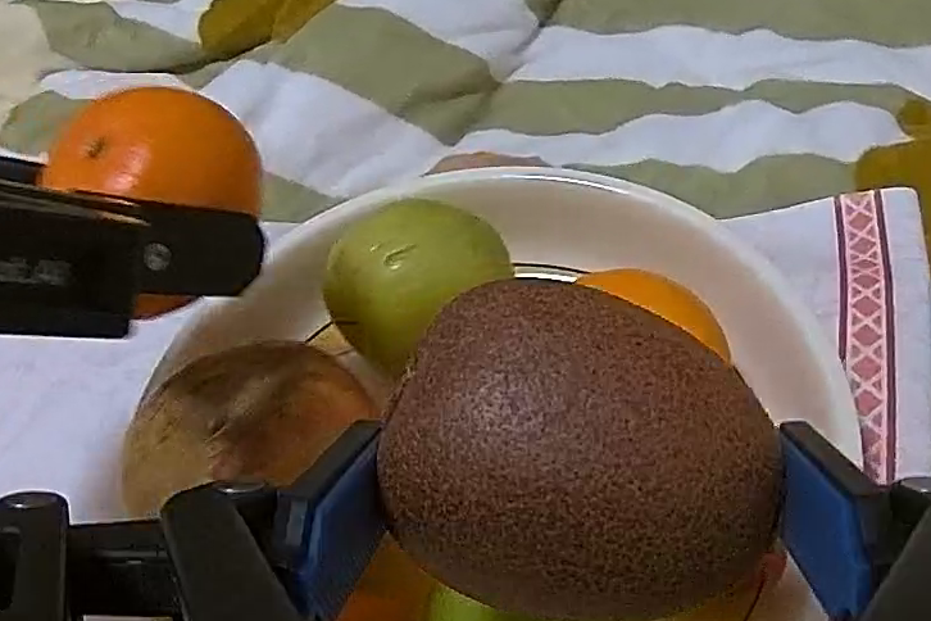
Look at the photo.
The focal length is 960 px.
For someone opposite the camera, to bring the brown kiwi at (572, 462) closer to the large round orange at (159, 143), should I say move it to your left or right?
Right.
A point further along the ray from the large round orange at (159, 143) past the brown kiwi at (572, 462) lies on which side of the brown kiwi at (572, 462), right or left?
Right.
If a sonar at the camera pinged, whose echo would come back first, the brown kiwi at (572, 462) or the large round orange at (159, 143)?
The brown kiwi.
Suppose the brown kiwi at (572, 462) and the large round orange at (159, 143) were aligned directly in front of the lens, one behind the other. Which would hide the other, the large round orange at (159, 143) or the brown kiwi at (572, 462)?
The brown kiwi.
